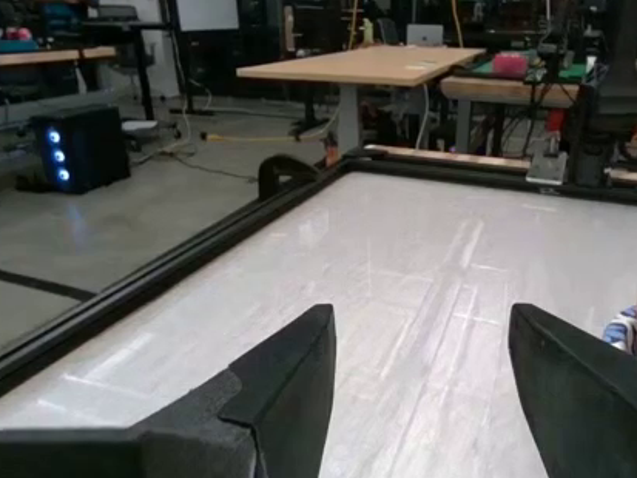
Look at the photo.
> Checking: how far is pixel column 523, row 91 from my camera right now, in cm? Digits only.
179.9
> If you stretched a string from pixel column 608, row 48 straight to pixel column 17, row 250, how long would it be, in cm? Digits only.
221.4
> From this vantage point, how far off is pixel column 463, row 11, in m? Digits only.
3.442
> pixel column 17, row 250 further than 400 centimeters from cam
nope
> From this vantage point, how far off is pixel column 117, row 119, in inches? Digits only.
114.2
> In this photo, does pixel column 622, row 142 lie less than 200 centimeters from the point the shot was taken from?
yep
